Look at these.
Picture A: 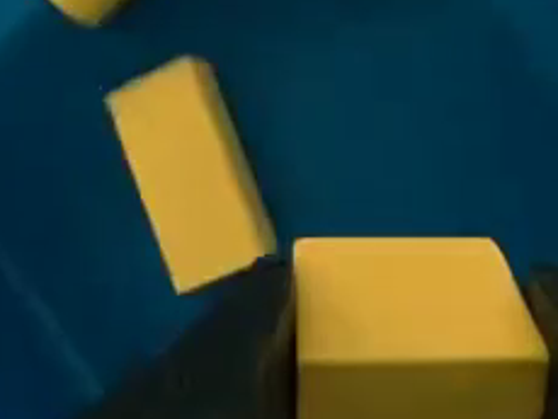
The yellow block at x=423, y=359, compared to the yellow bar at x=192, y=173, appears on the right side in the image.
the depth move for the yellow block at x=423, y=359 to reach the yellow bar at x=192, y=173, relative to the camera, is farther
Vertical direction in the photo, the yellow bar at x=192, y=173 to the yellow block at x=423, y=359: down.
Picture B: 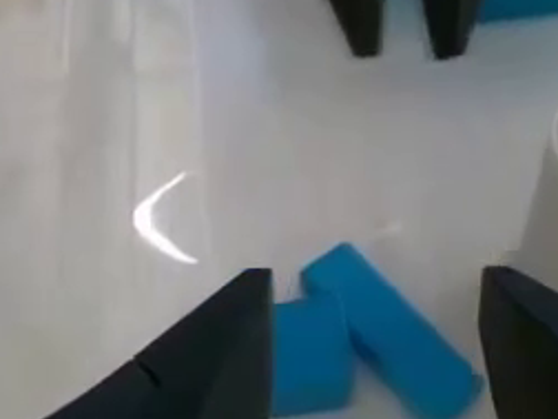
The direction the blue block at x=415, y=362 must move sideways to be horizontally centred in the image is left.
